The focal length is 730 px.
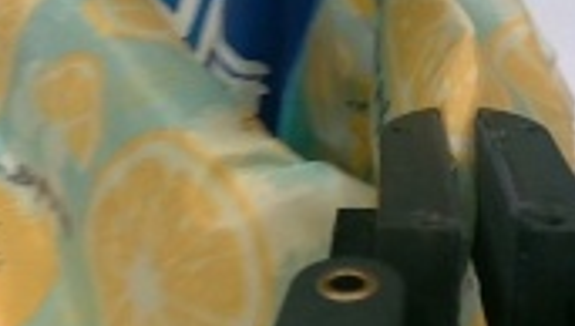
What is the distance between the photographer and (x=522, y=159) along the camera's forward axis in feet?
0.282

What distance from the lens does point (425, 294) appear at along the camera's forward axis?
76 millimetres

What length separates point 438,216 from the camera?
7.6cm

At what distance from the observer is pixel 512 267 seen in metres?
0.075

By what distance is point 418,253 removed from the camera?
0.076 meters

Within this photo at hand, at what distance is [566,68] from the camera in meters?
0.384

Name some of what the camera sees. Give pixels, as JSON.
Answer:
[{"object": "printed cloth", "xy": [102, 226]}]
